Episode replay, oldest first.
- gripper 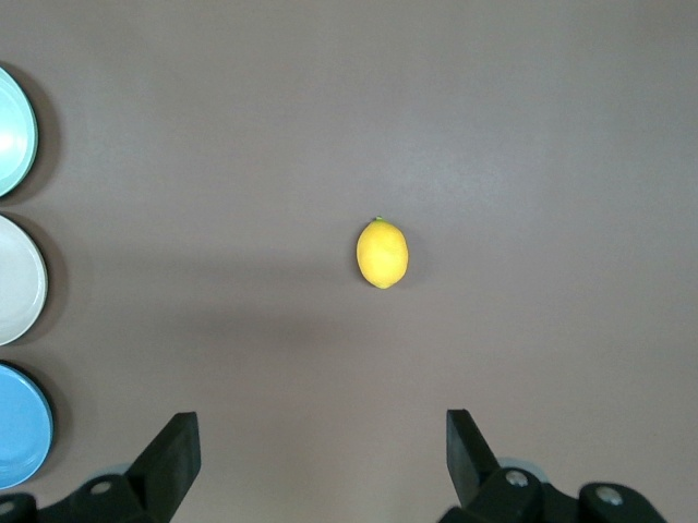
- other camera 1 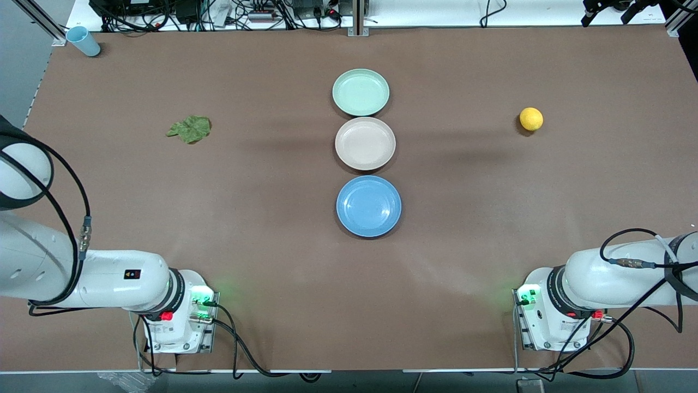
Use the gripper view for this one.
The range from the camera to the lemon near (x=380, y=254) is 51.5 cm.
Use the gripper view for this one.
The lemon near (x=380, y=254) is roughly 7.5 cm across.
